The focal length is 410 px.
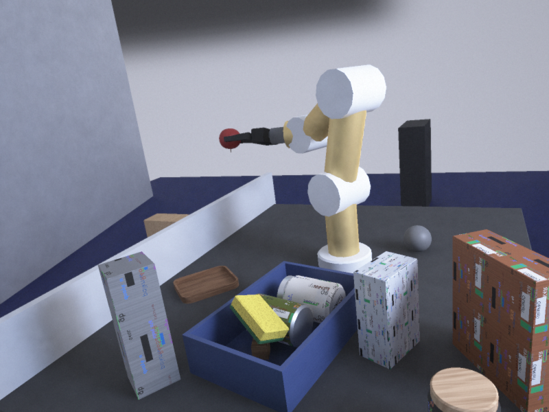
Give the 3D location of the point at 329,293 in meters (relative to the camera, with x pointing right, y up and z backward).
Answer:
(0.098, -0.158, -0.747)

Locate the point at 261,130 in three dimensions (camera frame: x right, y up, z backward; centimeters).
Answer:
(-3.7, 21.1, -115.2)

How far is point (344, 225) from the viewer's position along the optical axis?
96.0 centimetres

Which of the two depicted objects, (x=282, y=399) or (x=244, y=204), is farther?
(x=244, y=204)

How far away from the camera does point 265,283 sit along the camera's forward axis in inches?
33.20

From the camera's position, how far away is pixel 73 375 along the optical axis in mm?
733

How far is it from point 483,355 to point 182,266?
0.755 m

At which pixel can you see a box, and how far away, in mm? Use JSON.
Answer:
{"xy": [140, 323], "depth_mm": 632}

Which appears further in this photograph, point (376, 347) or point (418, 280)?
point (418, 280)

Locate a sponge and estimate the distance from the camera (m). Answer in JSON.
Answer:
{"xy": [259, 318], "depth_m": 0.667}

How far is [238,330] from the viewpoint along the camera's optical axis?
2.572 feet

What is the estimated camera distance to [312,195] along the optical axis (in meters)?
0.968

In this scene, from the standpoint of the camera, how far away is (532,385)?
520mm

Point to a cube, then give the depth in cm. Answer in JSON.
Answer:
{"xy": [261, 350], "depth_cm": 70.0}

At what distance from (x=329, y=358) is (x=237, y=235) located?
69.4 centimetres

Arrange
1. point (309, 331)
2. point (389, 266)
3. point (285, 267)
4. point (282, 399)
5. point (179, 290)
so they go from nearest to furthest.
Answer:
point (282, 399)
point (389, 266)
point (309, 331)
point (285, 267)
point (179, 290)

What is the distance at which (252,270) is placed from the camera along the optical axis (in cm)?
105.9

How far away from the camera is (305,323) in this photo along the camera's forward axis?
0.726m

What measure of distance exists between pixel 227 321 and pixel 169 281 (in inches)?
13.85

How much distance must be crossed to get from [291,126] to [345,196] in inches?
12.30
